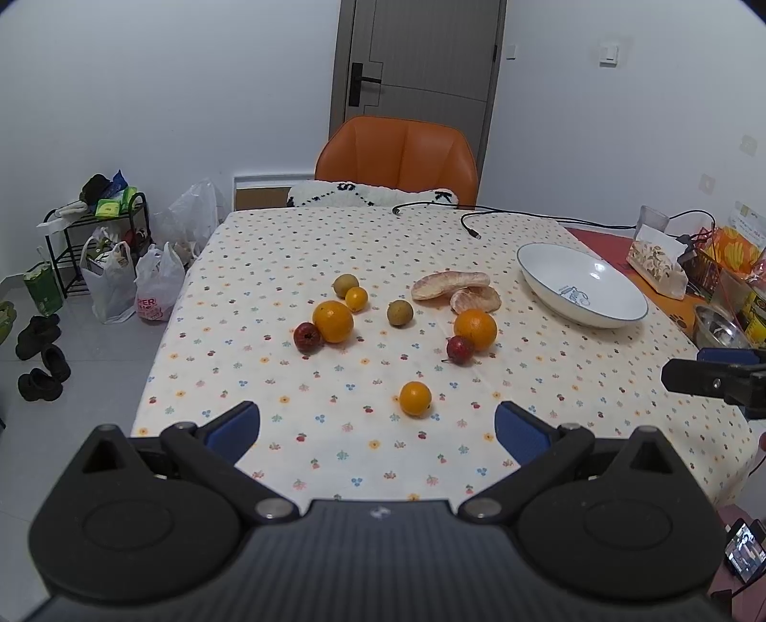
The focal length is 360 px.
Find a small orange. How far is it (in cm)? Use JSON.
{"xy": [474, 325], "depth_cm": 32.9}
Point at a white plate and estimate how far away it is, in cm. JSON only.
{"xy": [575, 283], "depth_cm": 48.7}
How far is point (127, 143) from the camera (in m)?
1.350
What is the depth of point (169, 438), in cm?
8.0
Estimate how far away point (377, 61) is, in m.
1.448
